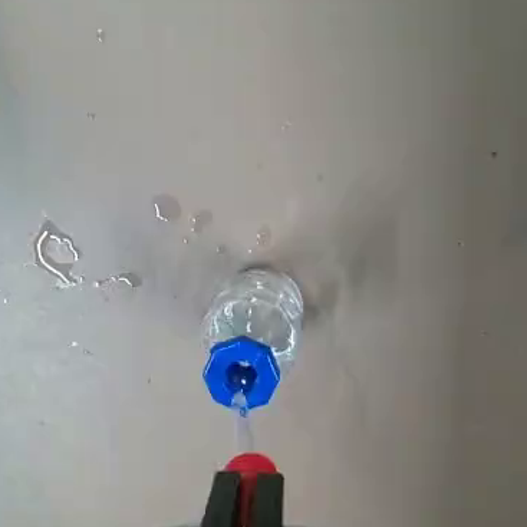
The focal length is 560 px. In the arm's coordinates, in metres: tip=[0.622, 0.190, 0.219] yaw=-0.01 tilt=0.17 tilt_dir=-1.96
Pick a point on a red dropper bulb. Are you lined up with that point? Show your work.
Red dropper bulb: at (247, 465)
Where the gripper would land: (282, 338)
Gap right in the image ~ -0.001 m
Gap up in the image ~ 0.009 m (as if seen from straight overhead; perspective puts the point's pixel below the landing spot)
Image right, in the arm's axes = (cos(yaw), sin(yaw)) = (cos(-0.01), sin(-0.01)) = (1.000, -0.010)
Image up, in the arm's axes = (-sin(yaw), cos(yaw)) = (0.010, 1.000)
Move = gap right * image right + gap up * image up = -0.001 * (1.000, -0.010) + 0.009 * (0.010, 1.000) = (-0.001, 0.009) m
Target = tip + move = (0.622, 0.190) + (-0.001, 0.009) = (0.621, 0.199) m
Length of the move = sqrt((-0.001)**2 + 0.009**2) = 0.009 m
Lined up (within 0.02 m)? 0.009 < 0.02, so yes
